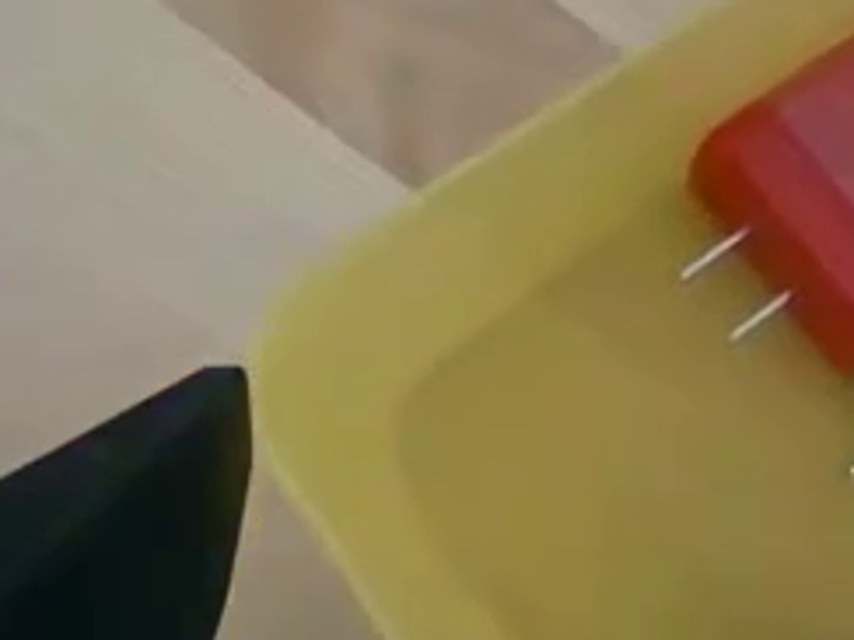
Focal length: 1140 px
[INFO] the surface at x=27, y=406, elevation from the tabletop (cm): 0
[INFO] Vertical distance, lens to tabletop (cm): 20
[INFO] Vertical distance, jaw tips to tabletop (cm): 9
